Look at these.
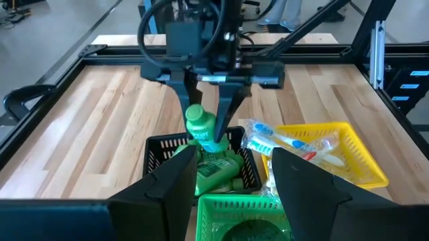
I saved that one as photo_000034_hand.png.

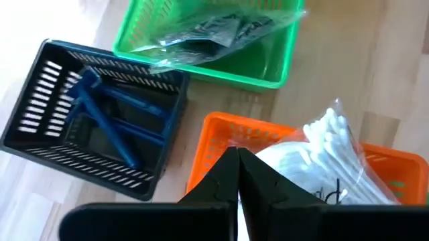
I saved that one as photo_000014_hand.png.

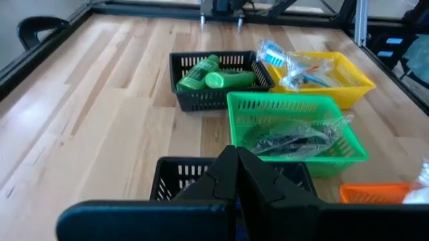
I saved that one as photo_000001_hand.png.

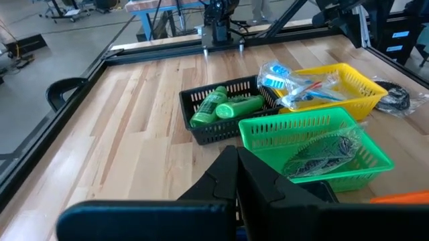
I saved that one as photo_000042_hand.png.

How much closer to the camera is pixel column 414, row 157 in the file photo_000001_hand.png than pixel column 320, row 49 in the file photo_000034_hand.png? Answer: 10.9in
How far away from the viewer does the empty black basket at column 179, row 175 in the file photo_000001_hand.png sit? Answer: 9.4in
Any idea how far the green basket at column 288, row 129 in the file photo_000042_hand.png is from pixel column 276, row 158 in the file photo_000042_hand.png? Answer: 1.9in
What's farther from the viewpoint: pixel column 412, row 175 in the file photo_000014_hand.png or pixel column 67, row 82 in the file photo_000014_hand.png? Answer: pixel column 67, row 82 in the file photo_000014_hand.png
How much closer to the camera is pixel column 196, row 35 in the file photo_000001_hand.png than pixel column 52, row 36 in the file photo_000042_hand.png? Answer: 145.1in
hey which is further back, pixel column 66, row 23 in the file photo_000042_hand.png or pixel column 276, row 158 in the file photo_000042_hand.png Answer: pixel column 66, row 23 in the file photo_000042_hand.png
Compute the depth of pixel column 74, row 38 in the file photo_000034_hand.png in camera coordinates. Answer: 107.6in
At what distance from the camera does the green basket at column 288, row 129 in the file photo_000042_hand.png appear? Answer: 12.9in
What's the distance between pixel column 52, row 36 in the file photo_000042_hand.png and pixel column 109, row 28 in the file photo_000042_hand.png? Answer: 44.8in
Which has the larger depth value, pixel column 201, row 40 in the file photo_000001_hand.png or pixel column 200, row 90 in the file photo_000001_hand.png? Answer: pixel column 201, row 40 in the file photo_000001_hand.png
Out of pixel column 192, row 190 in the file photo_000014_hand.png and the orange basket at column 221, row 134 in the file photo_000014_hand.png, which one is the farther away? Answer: the orange basket at column 221, row 134 in the file photo_000014_hand.png
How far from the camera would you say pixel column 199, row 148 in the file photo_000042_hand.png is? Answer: 14.3in
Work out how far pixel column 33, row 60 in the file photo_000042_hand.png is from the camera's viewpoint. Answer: 136.0in
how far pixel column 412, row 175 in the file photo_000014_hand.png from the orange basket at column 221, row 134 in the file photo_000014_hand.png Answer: 5.5in
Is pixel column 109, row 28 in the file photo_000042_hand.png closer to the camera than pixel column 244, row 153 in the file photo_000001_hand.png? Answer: no
